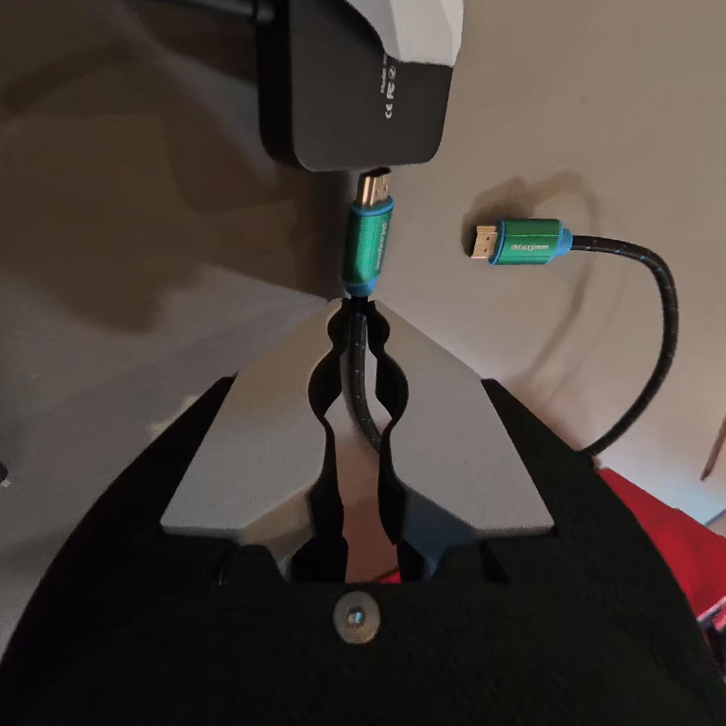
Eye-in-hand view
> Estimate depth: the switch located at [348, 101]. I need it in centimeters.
9.3 centimeters
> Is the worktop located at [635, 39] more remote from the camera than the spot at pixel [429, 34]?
yes
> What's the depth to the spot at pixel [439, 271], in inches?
6.7 inches
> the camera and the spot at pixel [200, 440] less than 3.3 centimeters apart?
no
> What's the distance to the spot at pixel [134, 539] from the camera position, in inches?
2.5 inches
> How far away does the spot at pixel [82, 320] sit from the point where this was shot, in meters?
0.121 meters
